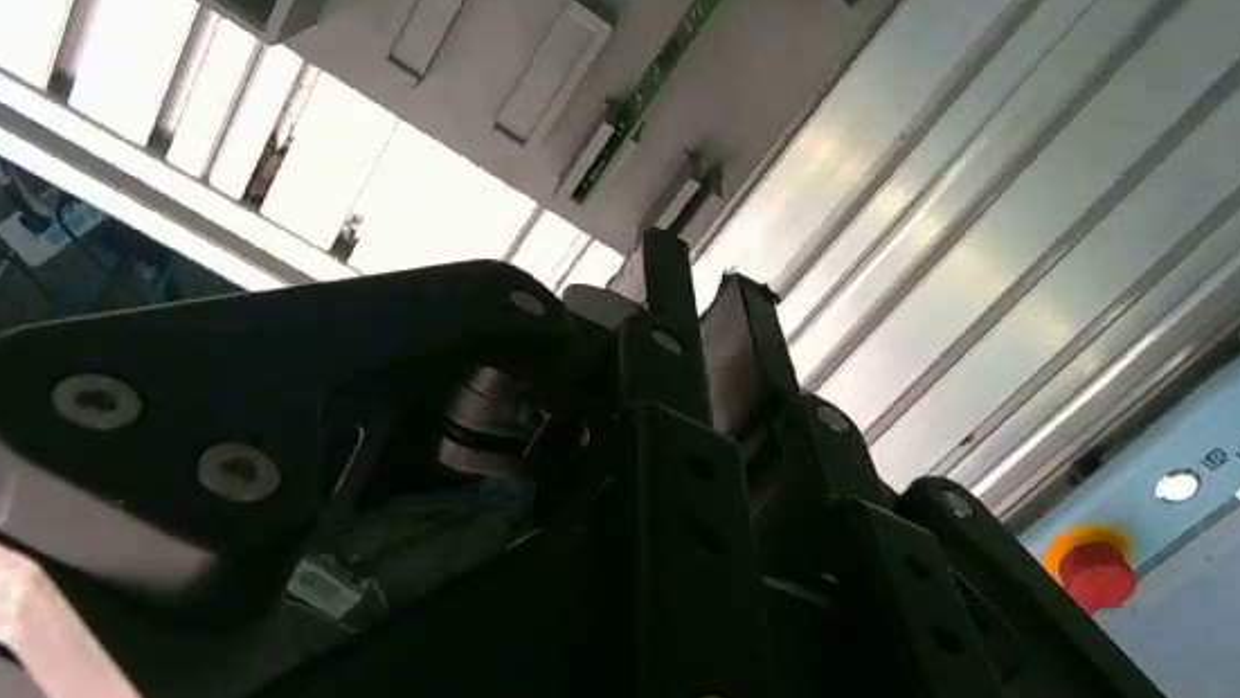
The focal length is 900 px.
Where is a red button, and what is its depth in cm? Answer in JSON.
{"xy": [1099, 575], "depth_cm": 37.1}
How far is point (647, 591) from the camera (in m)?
0.075
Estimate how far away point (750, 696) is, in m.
0.070
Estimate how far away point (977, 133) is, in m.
0.330
